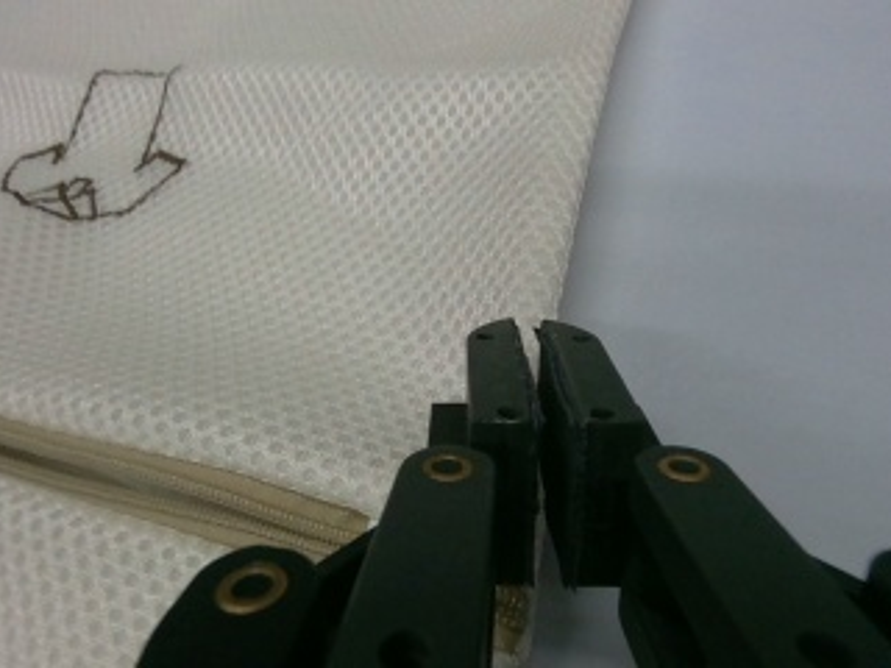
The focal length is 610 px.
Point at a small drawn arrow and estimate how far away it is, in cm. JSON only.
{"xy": [93, 168], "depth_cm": 19.2}
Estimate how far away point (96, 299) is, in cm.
16.7
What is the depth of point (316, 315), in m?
0.148
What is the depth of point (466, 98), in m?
0.171
